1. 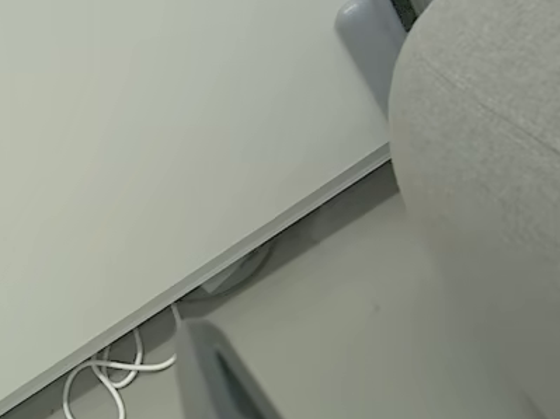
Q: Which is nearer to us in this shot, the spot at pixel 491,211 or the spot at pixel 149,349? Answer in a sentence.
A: The spot at pixel 491,211 is in front.
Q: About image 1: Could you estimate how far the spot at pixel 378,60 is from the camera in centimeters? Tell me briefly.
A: Approximately 79.3cm.
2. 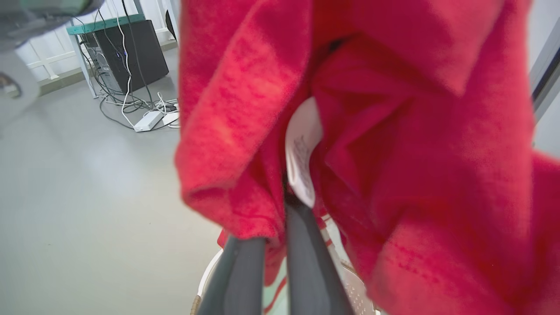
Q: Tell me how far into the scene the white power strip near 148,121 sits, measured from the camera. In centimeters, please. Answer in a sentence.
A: It's roughly 121.2cm from the lens.
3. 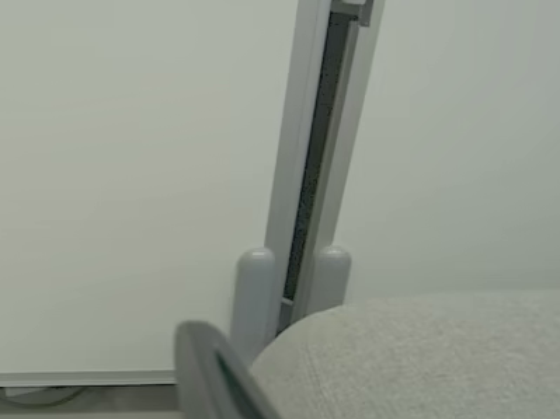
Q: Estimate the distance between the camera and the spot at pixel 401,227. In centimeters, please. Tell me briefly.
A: Roughly 82.1cm from the viewpoint.
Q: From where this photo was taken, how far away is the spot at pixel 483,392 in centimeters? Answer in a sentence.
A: That's 38.9cm.
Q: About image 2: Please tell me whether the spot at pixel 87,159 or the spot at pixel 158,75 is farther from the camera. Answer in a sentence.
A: That's the spot at pixel 158,75.
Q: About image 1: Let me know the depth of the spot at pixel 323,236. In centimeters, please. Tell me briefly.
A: Around 90.6cm.
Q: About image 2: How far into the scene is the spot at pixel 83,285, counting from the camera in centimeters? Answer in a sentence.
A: It's 54.1cm away.
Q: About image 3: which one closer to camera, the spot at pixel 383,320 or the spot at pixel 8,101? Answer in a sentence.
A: The spot at pixel 383,320 is the nearer one.
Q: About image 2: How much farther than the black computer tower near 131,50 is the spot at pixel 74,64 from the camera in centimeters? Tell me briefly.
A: Roughly 39.2cm.
